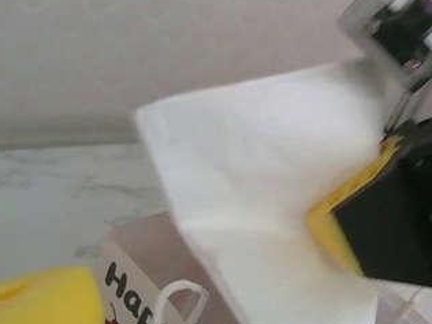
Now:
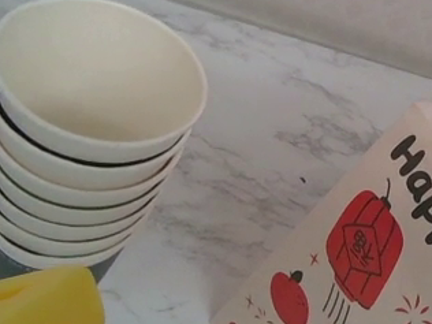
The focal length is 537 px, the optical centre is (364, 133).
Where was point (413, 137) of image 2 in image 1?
[114, 263]
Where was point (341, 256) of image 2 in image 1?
out of view
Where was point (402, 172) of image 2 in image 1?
[118, 295]
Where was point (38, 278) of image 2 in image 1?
on the gripper
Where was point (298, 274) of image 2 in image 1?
out of view
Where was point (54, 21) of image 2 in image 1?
out of view
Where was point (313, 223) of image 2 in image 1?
out of view
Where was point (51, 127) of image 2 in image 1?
out of view
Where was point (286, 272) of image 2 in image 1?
out of view
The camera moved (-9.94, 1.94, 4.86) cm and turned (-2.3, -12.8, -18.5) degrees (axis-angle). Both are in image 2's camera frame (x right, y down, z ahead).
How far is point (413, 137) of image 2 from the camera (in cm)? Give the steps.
In image 1: (114, 263)
Lens distortion: small
Corrected for the turn = (114, 263) rotated by (2.3, 12.8, 18.5) degrees = (226, 171)
Parallax in x = 226 - 413 = -187 px
Pixels from centre = 226 - 364 = -138 px
Depth = (focal length * move right - pixels from centre * move ahead) / parallax = (537 * (-9.94) - (-138) * 4.86) / (-187) = (-5337.78 - (-670.68)) / (-187) = -4667.1 / (-187) = 25.0 cm
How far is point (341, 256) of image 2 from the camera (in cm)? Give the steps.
In image 1: out of view, so can't triangulate
Depth by eye ≈ 28.4 cm
